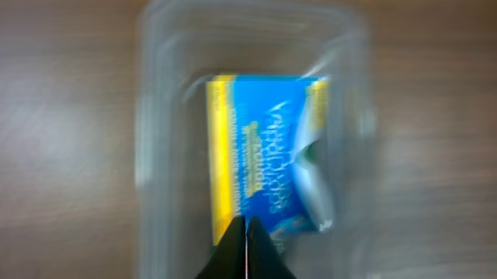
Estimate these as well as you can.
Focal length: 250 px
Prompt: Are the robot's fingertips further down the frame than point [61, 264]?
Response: No

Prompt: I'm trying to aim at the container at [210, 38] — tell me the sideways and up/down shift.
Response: Left by 37 millimeters and up by 54 millimeters

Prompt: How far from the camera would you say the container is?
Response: 242 millimeters

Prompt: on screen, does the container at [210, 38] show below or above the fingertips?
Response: Above

